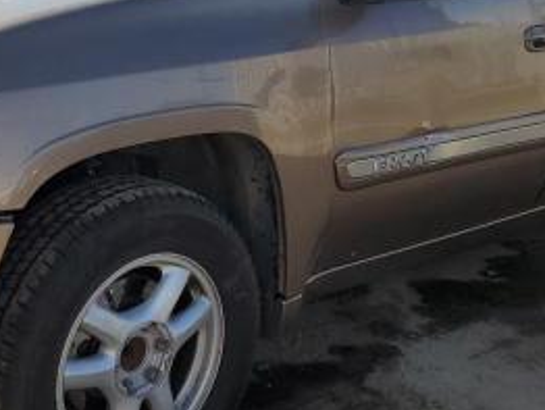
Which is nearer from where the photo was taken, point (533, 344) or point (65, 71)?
point (65, 71)

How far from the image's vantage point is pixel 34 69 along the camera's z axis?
2.22 m

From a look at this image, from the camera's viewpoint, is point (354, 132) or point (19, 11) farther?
point (354, 132)

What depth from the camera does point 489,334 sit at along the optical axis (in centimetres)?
395

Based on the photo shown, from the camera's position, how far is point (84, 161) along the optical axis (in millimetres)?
2490

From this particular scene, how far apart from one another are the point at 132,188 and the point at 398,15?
3.31 feet

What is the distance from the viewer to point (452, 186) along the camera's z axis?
11.0ft

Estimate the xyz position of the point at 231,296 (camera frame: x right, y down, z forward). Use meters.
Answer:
(-0.10, 0.22, 2.71)

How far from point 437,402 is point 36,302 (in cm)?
153

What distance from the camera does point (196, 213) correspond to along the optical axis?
2.54 metres

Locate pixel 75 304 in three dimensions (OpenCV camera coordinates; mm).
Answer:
(-424, 216, 2337)

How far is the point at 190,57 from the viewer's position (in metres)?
2.52

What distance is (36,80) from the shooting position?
222cm

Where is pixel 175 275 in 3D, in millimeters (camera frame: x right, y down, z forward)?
(-231, 168, 2595)

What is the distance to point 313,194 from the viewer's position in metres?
2.90

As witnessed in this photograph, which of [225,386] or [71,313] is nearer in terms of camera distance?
[71,313]

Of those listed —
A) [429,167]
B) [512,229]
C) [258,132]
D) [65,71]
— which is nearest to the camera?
[65,71]

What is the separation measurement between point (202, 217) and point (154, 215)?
0.15m

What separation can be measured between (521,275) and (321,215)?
1.89 metres

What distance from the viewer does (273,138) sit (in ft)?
8.97

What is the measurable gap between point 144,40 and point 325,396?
1.38 metres

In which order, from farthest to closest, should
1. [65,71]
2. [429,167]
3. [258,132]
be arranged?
[429,167]
[258,132]
[65,71]

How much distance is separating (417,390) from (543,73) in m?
1.08
